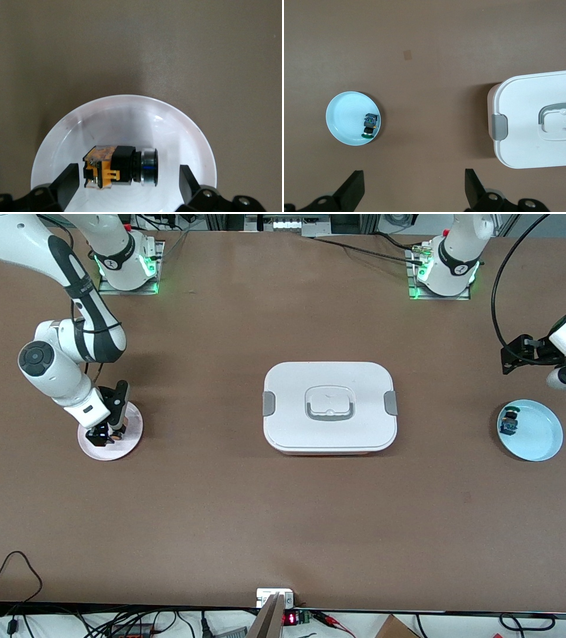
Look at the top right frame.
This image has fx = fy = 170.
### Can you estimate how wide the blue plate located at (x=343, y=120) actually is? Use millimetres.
184

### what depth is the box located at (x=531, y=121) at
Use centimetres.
40.9

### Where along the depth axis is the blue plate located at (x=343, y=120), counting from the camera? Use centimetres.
58.4

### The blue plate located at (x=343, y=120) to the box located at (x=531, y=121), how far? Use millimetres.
564

